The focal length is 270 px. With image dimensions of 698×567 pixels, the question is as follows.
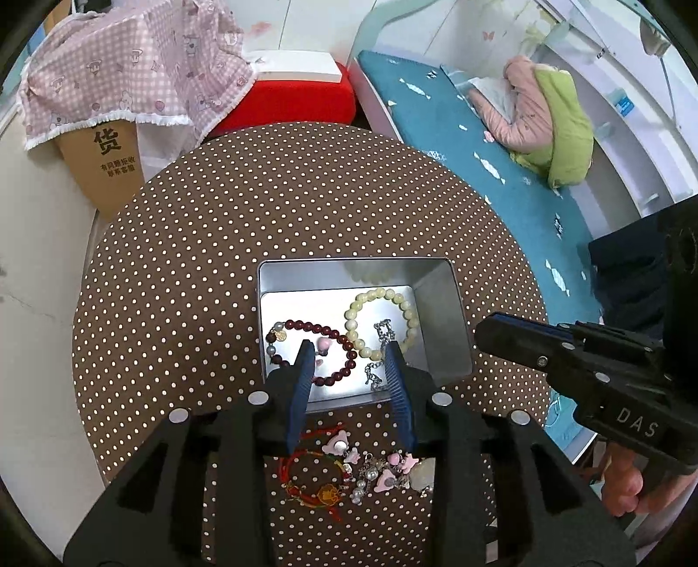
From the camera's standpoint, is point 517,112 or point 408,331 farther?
point 517,112

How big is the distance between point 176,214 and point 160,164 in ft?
2.169

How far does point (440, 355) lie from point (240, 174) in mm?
258

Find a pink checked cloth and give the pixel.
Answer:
(116, 87)

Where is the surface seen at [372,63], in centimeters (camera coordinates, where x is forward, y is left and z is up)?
(94.6, -10.6, 102.7)

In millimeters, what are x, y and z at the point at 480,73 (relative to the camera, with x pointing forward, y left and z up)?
(1136, -810, 1298)

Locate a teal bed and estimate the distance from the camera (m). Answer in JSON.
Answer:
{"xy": [458, 131], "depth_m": 0.894}

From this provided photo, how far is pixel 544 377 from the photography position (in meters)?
0.262

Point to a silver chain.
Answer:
(383, 334)

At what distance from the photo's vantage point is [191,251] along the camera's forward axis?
205 mm

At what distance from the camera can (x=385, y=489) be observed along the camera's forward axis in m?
0.172

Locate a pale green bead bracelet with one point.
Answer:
[374,294]

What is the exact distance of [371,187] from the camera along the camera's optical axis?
0.284 metres

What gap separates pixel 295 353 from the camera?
0.651 ft

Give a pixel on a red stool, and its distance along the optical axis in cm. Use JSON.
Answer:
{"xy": [296, 100], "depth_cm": 93.8}

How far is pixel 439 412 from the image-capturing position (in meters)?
0.072

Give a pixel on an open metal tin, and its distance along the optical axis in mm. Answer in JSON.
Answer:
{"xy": [453, 331], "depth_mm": 188}

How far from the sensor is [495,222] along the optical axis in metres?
0.326

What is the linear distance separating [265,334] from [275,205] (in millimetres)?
123

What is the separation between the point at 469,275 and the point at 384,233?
0.107m

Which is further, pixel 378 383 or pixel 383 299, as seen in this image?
pixel 383 299

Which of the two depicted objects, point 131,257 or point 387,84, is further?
point 387,84

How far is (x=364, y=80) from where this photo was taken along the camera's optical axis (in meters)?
0.952
